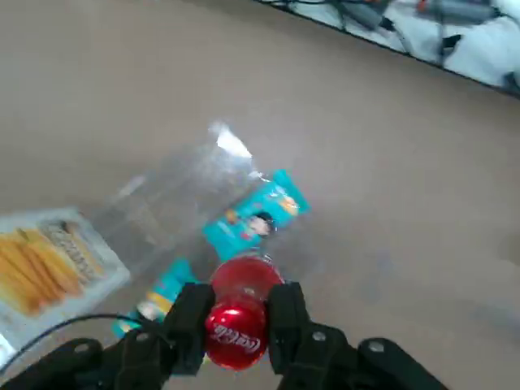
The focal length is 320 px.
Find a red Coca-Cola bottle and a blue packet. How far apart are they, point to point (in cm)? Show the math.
Red Coca-Cola bottle: pixel (231, 325), depth ~ 11.6 cm
Blue packet: pixel (271, 207), depth ~ 36.2 cm
Offset in the image plane ~ 4.2 cm
Depth offset = 36.2 - 11.6 = 24.6 cm
Total distance = sqrt(offset in the image plane**2 + depth offset**2) = sqrt(4.2**2 + 24.6**2) = 25.0 cm
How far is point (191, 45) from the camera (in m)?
0.473
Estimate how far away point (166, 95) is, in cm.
47.9
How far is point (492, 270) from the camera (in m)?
0.494
